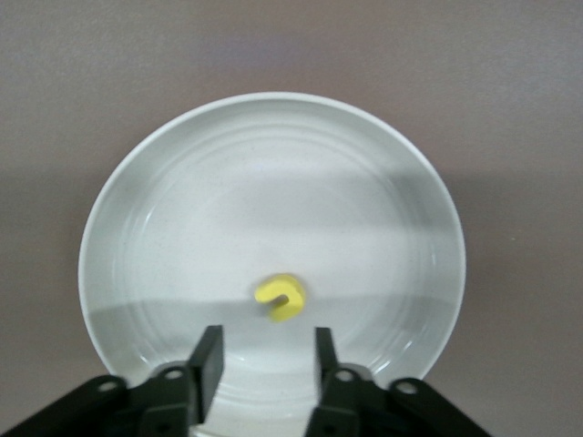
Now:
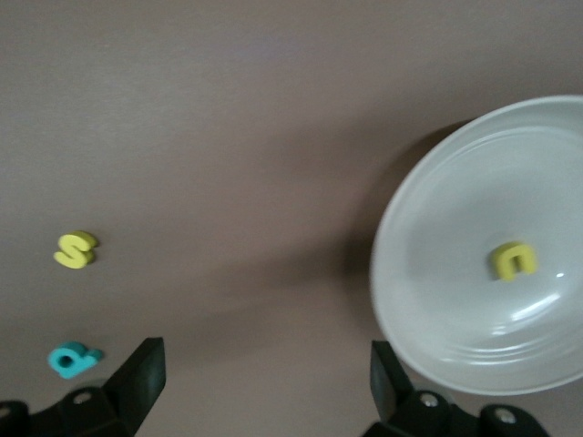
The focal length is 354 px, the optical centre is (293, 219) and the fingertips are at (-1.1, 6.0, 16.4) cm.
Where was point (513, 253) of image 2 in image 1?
[283, 289]
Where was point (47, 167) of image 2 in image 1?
out of view
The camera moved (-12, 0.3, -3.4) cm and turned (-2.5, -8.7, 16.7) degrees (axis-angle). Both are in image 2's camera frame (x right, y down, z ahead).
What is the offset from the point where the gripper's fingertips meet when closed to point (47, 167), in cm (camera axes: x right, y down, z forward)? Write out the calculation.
Match in image 1: out of view, so can't triangulate
Depth ≈ 22.3 cm
Right of the camera ≈ -15.7 cm
Down from the camera ≈ -3.3 cm
From the fingertips = (right, down, depth) - fingertips = (-15.7, -3.3, 22.3) - (-1.1, 6.0, 16.4) = (-14.6, -9.3, 5.9) cm
Would closing now pinch that exact spot? no
